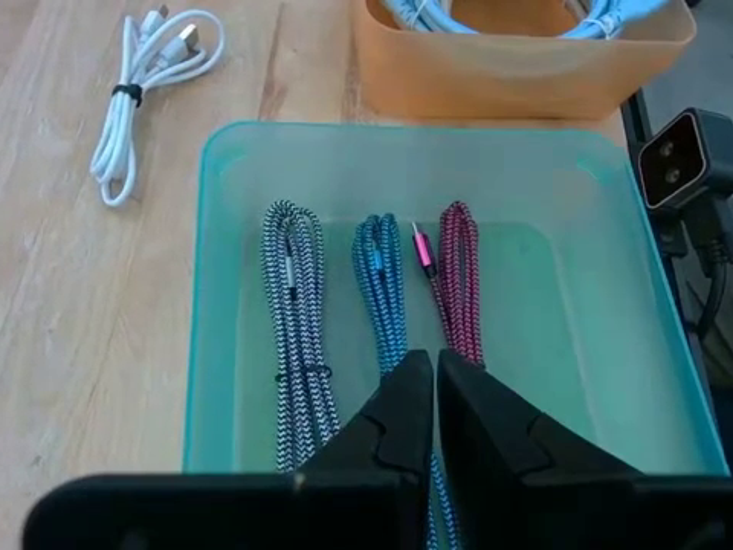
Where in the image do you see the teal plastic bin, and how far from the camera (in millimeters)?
(237,155), 218 millimeters

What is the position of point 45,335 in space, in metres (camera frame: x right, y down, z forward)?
(-0.146, 0.028, 0.229)

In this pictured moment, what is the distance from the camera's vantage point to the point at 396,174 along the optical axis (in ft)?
0.861

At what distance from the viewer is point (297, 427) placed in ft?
0.699

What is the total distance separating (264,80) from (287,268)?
0.446 ft

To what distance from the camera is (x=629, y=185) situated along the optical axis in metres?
0.236

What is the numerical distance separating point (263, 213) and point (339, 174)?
0.044 meters

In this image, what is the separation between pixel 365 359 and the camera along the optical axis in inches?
9.35

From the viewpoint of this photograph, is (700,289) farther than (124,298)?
Yes

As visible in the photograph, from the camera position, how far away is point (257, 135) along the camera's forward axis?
8.44 inches

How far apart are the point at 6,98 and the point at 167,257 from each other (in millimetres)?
135

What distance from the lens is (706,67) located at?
1662 mm

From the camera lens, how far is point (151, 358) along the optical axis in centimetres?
23.0

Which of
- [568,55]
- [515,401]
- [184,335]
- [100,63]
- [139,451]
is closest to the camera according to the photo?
[515,401]

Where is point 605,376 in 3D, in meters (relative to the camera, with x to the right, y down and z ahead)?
(0.122, 0.052, 0.246)

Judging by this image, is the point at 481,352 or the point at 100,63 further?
the point at 100,63

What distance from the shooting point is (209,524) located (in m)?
0.036

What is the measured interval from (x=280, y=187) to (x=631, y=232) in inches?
6.92
